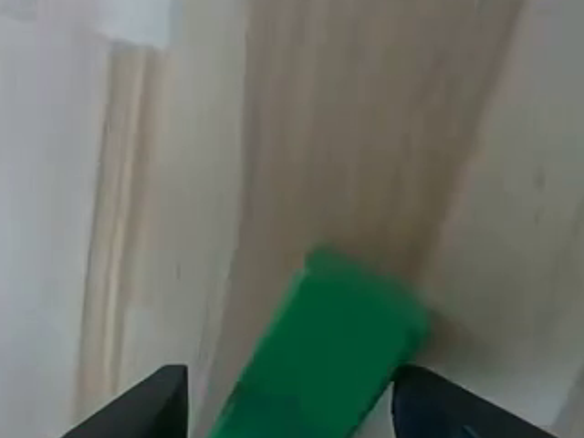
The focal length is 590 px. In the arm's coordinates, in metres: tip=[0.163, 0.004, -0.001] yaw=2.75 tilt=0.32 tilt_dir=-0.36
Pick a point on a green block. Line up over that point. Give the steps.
Green block: pixel (300, 415)
Where the gripper would land: (300, 393)
Error right in the image ≈ 0.000 m
Error up in the image ≈ -0.004 m
Image right, in the arm's axes = (cos(yaw), sin(yaw)) = (cos(2.75), sin(2.75)) = (-0.924, 0.382)
Image up, in the arm's axes = (-sin(yaw), cos(yaw)) = (-0.382, -0.924)
Move = error right × image right + error up × image up = 0.000 × (-0.924, 0.382) + (-0.004) × (-0.382, -0.924) = (0.002, 0.004) m
Goal = tip + move = (0.163, 0.004) + (0.002, 0.004) = (0.165, 0.008) m
Length of the move = √(0.002² + 0.004²) = 0.004 m
Lined up already (within 0.02 m)? 0.004 < 0.02, so yes
